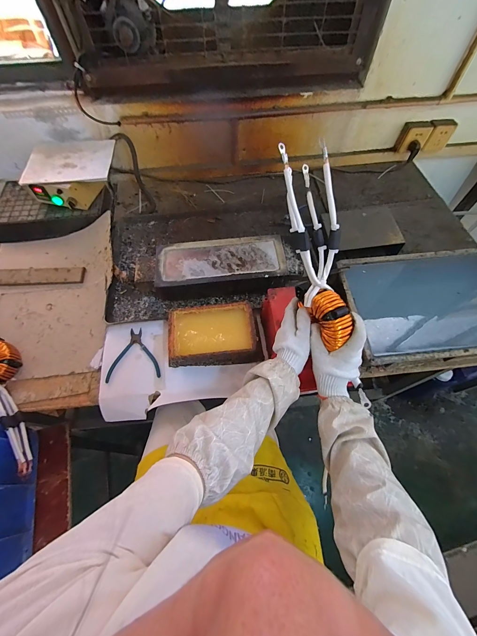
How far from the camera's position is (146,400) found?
2.040 feet

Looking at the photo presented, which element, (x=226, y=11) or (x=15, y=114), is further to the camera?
(x=15, y=114)

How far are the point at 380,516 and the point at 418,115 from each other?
1.19 m

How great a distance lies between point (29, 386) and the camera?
659 mm

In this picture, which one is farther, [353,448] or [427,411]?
[427,411]

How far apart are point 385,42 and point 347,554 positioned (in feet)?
3.90

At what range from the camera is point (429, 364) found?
0.67 m

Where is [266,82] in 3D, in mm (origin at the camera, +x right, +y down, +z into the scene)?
(86, -708, 808)

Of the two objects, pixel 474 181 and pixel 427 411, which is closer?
pixel 474 181

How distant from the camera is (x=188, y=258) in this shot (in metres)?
0.71

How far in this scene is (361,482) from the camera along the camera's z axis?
377 mm

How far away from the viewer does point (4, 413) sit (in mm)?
619

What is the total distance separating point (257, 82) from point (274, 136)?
0.17 metres

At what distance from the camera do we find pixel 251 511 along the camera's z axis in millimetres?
505

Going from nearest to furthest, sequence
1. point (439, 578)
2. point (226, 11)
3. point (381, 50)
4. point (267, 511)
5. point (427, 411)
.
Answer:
point (439, 578), point (267, 511), point (226, 11), point (381, 50), point (427, 411)

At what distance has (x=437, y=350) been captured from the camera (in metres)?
0.60

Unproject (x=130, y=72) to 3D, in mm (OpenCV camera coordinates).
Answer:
(-320, -727, 794)

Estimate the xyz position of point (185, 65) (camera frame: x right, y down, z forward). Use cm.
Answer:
(-14.7, -70.0, 74.5)

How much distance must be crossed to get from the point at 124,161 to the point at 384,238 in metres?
0.93

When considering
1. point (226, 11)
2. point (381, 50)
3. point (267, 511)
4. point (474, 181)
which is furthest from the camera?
point (474, 181)

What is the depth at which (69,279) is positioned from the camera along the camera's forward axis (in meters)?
0.80

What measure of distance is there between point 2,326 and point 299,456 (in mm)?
1147

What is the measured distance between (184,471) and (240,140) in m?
1.00
